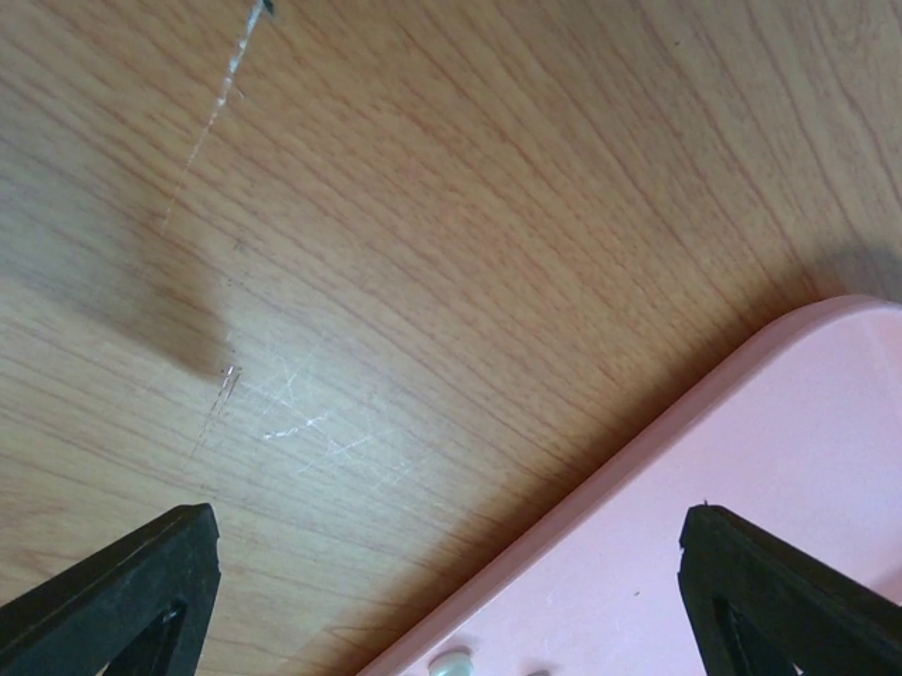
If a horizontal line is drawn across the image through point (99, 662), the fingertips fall above it.
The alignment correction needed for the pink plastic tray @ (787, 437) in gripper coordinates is 11.0 centimetres right and 3.2 centimetres down.
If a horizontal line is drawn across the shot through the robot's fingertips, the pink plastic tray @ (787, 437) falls above it.
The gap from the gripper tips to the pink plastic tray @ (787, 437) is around 13.8 centimetres.
